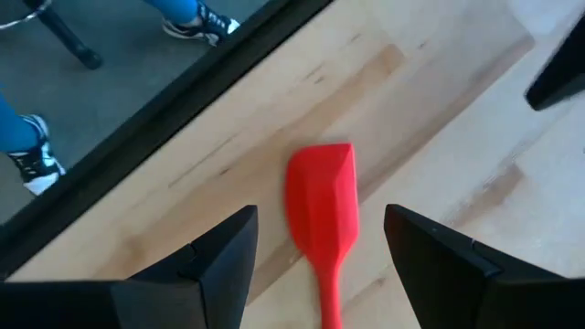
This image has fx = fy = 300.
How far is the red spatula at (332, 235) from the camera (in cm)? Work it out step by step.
Actual span ≈ 3.5 cm
Opposite edges: (294, 239), (358, 234)
Apparent span = √((358 - 294)² + (239 - 234)²) = 64 px
Distance from the camera = focal length × actual span / apparent span = 300 × 3.5 / 64 = 16.4 cm
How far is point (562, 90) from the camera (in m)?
0.109
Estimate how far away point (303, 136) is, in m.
0.163
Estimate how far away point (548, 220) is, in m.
0.180
